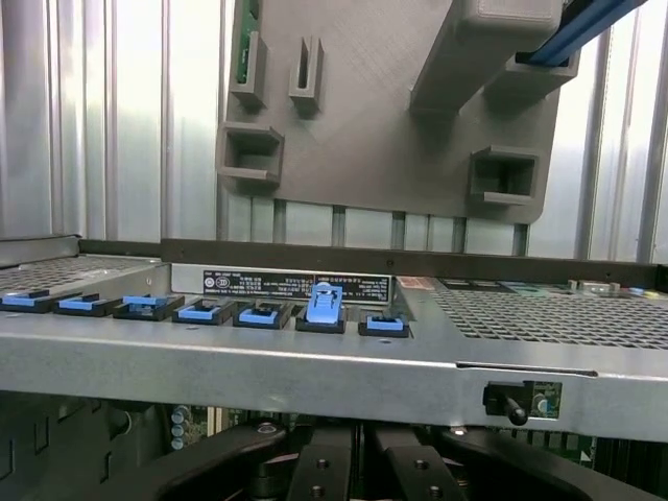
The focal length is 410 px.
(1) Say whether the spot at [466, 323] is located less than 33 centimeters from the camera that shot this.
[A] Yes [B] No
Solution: [A] Yes
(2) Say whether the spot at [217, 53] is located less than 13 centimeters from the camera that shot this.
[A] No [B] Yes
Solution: [A] No
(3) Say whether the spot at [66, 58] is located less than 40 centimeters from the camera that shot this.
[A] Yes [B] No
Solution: [A] Yes
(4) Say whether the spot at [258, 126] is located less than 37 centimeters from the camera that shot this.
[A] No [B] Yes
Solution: [B] Yes
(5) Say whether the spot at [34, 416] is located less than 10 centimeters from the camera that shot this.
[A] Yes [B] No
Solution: [B] No
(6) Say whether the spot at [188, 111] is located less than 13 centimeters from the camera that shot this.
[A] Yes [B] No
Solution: [B] No
